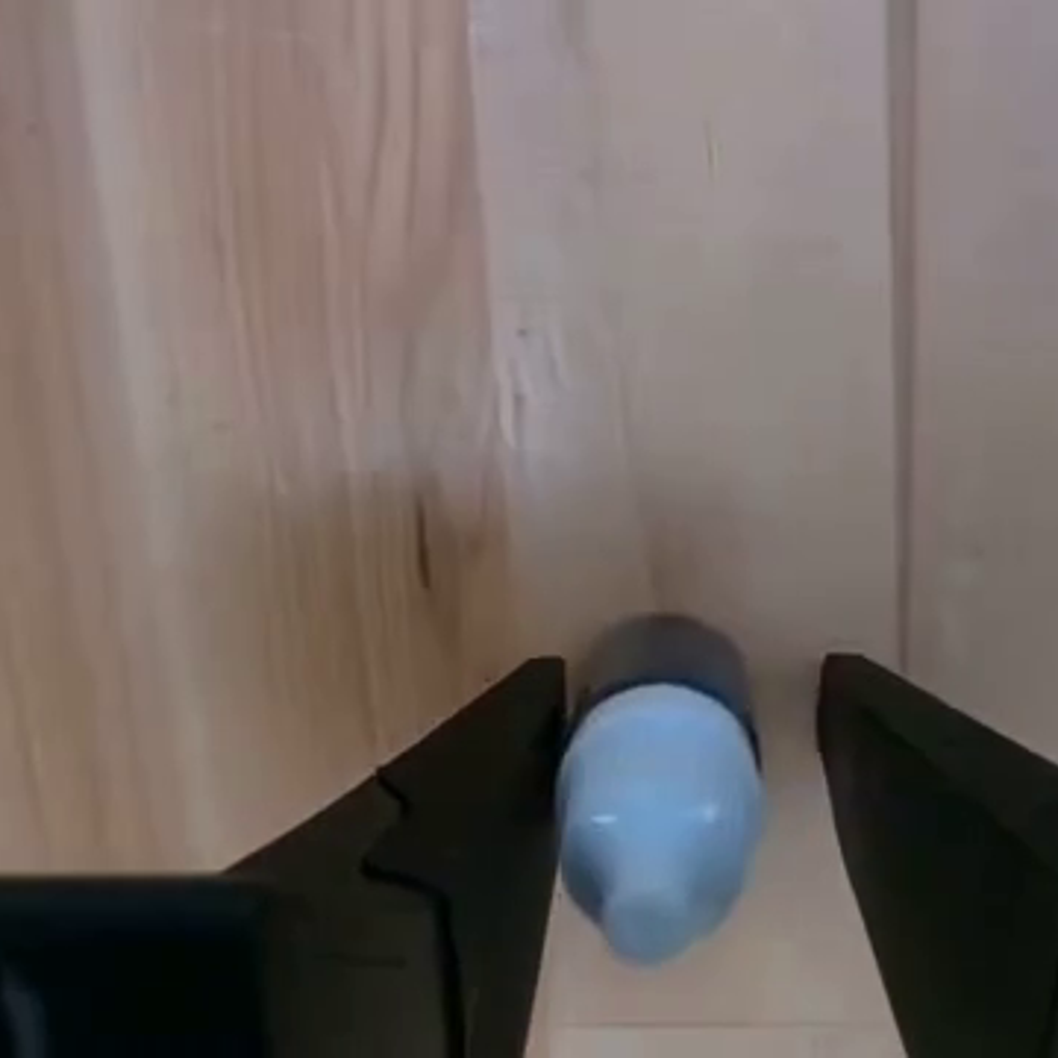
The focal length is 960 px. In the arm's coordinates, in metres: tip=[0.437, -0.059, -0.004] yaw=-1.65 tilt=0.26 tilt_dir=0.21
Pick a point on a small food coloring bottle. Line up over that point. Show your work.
Small food coloring bottle: pixel (656, 809)
Spot straight below the gripper: (703, 704)
Gap right in the picture ≈ -0.005 m
Gap up in the picture ≈ -0.001 m
Picture right, in the arm's axes = (cos(yaw), sin(yaw)) = (cos(-1.65), sin(-1.65)) = (-0.079, -0.997)
Picture up, in the arm's axes = (-sin(yaw), cos(yaw)) = (0.997, -0.079)
Move = gap right * picture right + gap up * picture up = -0.005 * (-0.079, -0.997) + (-0.001) * (0.997, -0.079) = (-0.001, 0.005) m
Goal = tip + move = (0.437, -0.059) + (-0.001, 0.005) = (0.436, -0.054) m
Length of the move = sqrt((-0.001)^2 + 0.005^2) = 0.005 m
Lined up to begin with (within 0.02 m)? 0.005 < 0.02, so yes
